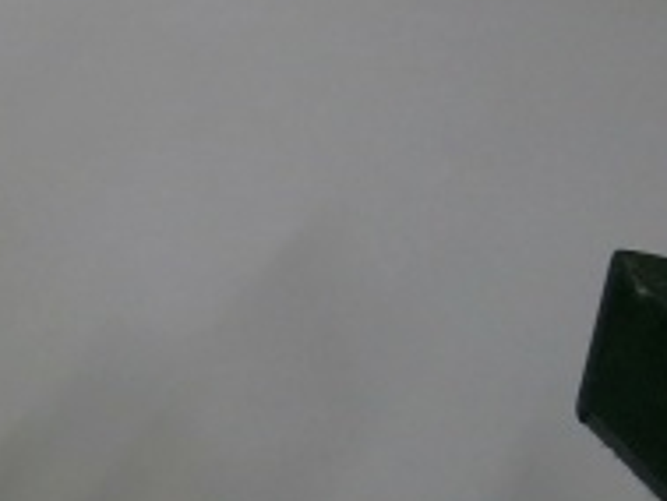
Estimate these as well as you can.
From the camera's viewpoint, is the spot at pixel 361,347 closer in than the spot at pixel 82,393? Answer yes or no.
No
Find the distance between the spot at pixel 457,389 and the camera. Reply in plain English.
It's roughly 163 mm from the lens.
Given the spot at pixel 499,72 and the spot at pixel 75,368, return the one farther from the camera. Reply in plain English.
The spot at pixel 499,72 is farther.
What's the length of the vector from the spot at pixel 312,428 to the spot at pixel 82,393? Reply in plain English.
Best guess: 45 mm.
